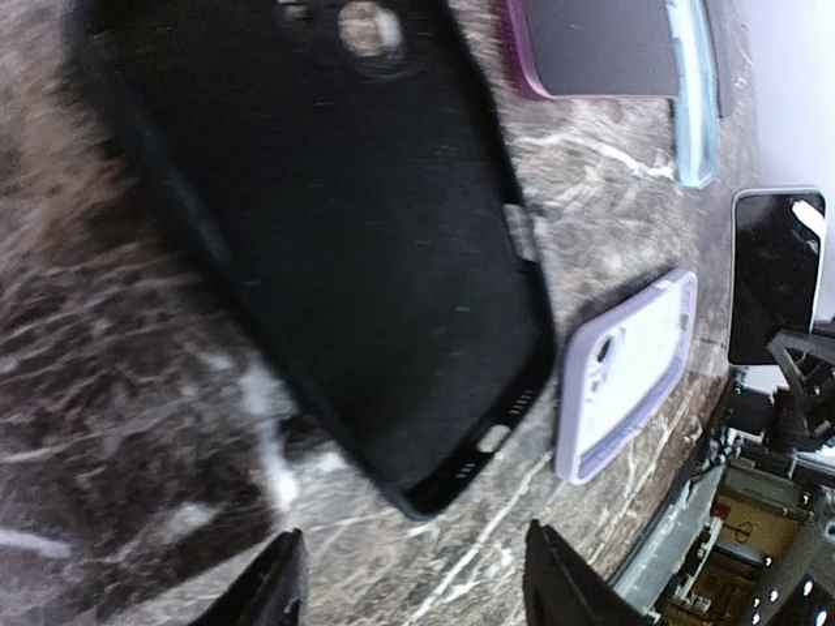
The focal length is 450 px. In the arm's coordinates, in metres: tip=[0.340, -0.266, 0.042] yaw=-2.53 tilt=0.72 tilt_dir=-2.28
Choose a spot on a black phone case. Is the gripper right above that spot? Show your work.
Black phone case: pixel (341, 183)
Going straight down, the gripper lands at: (351, 497)
Error right in the picture ≈ 0.001 m
Error up in the picture ≈ 0.080 m
Picture right, in the arm's axes = (cos(yaw), sin(yaw)) = (cos(-2.53), sin(-2.53)) = (-0.819, -0.574)
Picture up, in the arm's axes = (-sin(yaw), cos(yaw)) = (0.574, -0.819)
Move = error right × picture right + error up × picture up = 0.001 × (-0.819, -0.574) + 0.080 × (0.574, -0.819) = (0.045, -0.066) m
Target = tip + move = (0.340, -0.266) + (0.045, -0.066) = (0.385, -0.332) m
Distance to move = √(0.045² + (-0.066)²) = 0.080 m
Lined up (within 0.02 m)? 0.080 ≥ 0.02, so no
